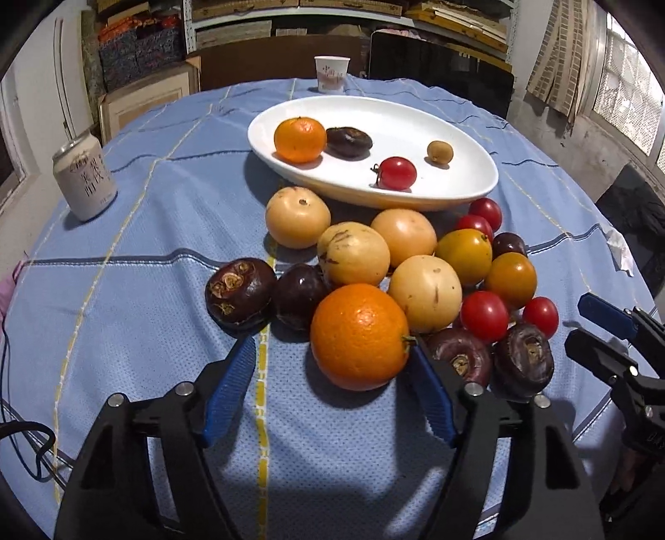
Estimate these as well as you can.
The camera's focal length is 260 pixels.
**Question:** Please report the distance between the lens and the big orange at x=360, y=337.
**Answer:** 3.6 inches

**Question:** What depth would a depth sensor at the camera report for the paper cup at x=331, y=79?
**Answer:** 16.1 inches

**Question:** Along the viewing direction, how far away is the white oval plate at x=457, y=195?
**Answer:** 6.0 inches

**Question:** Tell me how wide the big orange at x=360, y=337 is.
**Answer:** 1.5 inches

